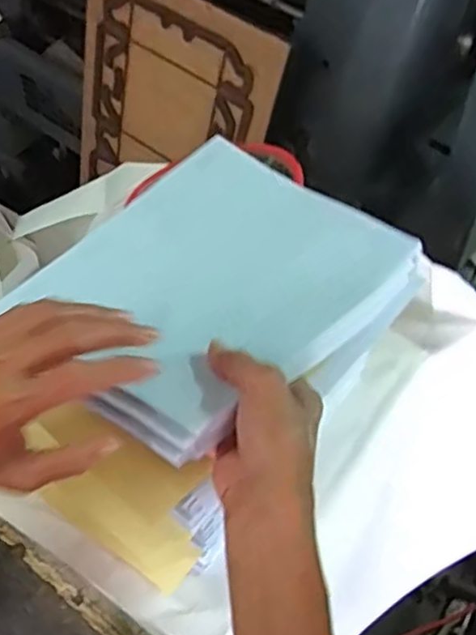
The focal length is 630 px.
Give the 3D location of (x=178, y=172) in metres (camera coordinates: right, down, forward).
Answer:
(-0.056, -0.126, 0.603)

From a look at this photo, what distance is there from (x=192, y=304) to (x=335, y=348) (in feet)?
0.378

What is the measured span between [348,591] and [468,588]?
760mm

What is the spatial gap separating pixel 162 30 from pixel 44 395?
97.2 centimetres

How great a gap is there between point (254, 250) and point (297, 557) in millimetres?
279

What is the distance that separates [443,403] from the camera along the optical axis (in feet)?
2.490

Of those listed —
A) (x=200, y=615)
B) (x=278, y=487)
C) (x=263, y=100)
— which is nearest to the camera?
(x=278, y=487)

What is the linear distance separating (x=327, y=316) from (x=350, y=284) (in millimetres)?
43

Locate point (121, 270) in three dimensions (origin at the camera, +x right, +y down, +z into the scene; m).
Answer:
(-0.095, -0.035, 0.517)

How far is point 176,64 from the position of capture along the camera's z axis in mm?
1172

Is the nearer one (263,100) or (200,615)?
(200,615)

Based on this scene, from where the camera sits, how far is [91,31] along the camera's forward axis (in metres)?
1.221

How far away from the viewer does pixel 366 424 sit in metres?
0.676

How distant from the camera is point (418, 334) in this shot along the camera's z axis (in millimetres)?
812

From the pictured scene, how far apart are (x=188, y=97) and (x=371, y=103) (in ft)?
0.999

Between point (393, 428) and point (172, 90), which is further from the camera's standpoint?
point (172, 90)

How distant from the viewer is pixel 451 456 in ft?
2.470

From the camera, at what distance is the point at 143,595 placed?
0.532m

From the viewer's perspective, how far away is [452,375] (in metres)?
0.761

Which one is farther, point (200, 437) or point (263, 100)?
point (263, 100)

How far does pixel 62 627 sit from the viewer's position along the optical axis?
1.329m

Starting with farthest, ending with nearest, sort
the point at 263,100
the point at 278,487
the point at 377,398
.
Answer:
the point at 263,100 > the point at 377,398 > the point at 278,487

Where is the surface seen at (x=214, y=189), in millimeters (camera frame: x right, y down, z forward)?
(-24, -108, 590)
